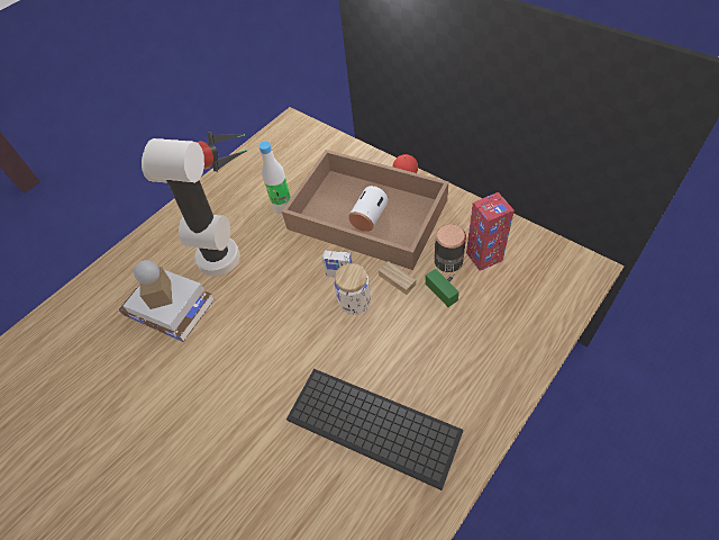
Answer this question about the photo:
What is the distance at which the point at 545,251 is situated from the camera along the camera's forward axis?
1.367m

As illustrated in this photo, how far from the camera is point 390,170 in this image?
58.51 inches

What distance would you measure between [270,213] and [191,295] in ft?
1.153

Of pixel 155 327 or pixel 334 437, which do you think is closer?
pixel 334 437

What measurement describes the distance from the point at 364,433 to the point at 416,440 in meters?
0.109

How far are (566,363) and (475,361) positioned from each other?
1130 millimetres

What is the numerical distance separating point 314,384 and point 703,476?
1561 millimetres

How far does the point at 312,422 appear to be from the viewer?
3.731 feet

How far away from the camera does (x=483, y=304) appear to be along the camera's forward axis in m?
1.291

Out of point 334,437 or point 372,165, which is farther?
point 372,165

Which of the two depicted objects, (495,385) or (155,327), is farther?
(155,327)

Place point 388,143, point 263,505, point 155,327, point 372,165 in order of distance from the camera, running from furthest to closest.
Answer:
point 388,143 > point 372,165 > point 155,327 > point 263,505

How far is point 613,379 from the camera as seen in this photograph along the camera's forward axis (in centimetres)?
210.3

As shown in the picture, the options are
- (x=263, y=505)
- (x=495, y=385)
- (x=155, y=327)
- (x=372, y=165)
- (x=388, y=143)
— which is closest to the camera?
(x=263, y=505)

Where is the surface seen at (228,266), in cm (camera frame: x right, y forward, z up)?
(-34.5, 139.4, 1.0)

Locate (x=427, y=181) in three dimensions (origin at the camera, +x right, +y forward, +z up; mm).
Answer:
(187, 1456, 243)

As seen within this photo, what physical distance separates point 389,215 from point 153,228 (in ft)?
2.241

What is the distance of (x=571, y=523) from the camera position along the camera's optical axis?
1820 millimetres

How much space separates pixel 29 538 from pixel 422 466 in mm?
806

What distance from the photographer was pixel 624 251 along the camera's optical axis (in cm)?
171.1

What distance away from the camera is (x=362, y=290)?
123.1cm

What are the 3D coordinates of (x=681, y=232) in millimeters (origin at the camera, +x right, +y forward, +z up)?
(1517, 2490, 177)

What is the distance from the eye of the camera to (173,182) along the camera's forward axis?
1175 millimetres
